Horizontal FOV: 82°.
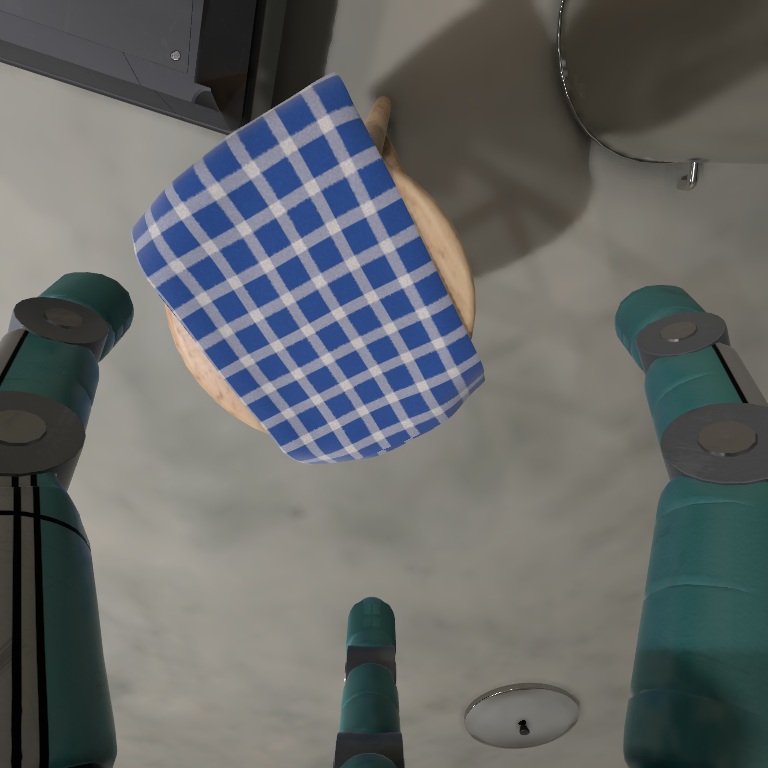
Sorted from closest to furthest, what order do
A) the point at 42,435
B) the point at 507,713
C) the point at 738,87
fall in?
the point at 42,435, the point at 738,87, the point at 507,713

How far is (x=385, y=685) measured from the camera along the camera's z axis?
135mm

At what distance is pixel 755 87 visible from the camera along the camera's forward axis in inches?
15.04

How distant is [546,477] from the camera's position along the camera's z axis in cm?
107.3

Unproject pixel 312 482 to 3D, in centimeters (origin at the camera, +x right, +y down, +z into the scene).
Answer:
(-17.4, 24.0, 107.3)

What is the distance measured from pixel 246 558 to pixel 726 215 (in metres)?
1.32

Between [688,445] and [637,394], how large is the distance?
40.70 inches

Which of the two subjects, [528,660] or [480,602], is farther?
[528,660]

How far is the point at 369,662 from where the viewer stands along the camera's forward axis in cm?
14.5

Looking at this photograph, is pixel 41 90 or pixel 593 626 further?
pixel 593 626

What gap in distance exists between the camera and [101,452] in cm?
102.6

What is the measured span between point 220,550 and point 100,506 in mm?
315

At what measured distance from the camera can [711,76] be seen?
0.42m

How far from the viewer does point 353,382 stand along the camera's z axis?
17.26 inches

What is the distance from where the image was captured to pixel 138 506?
1104mm

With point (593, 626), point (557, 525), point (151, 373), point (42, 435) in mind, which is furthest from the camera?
point (593, 626)

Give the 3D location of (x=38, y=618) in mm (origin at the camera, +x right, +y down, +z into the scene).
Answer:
(-38, 26, 48)

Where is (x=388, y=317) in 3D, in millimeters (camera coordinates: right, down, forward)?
(4, -62, 408)

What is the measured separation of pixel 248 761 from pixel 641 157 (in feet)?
7.50

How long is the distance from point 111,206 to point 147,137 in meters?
0.14

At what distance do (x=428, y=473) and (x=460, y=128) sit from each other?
72.3 cm

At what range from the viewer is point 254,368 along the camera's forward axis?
0.43 metres

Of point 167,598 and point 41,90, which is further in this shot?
point 167,598
